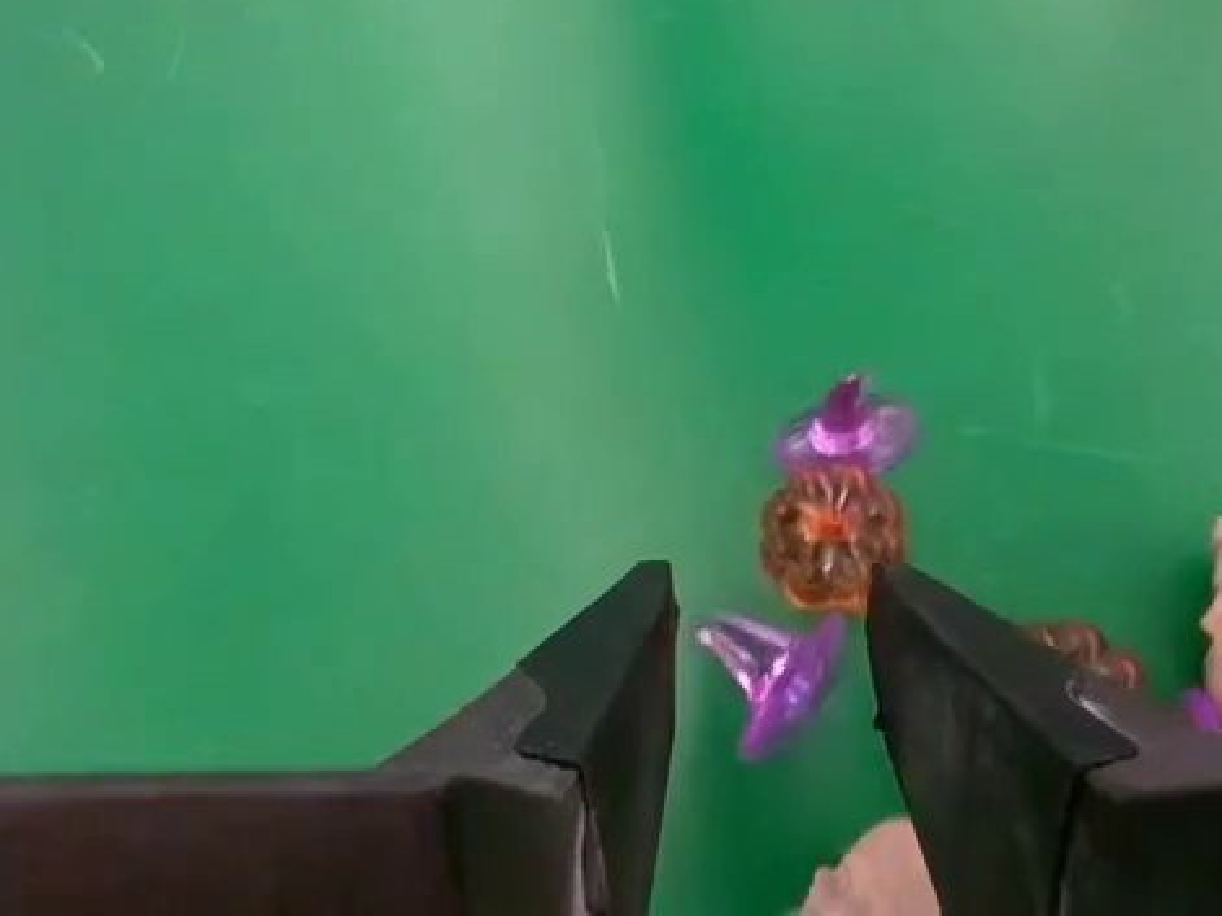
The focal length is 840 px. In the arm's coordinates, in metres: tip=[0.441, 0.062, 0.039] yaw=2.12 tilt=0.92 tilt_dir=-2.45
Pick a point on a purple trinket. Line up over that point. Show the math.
Purple trinket: at (779, 665)
Spot straight below the gripper: (790, 663)
Gap right in the image ≈ -0.001 m
Gap up in the image ≈ 0.000 m
Image right, in the arm's axes = (cos(yaw), sin(yaw)) = (cos(2.12), sin(2.12)) = (-0.522, 0.853)
Image up, in the arm's axes = (-sin(yaw), cos(yaw)) = (-0.853, -0.522)
Move = gap right × image right + gap up × image up = -0.001 × (-0.522, 0.853) + 0.000 × (-0.853, -0.522) = (0.001, -0.001) m
New position = tip + move = (0.441, 0.062) + (0.001, -0.001) = (0.442, 0.061) m
Distance to move = √(0.001² + (-0.001)²) = 0.001 m
Lined up to begin with (within 0.02 m)? 0.001 < 0.02, so yes
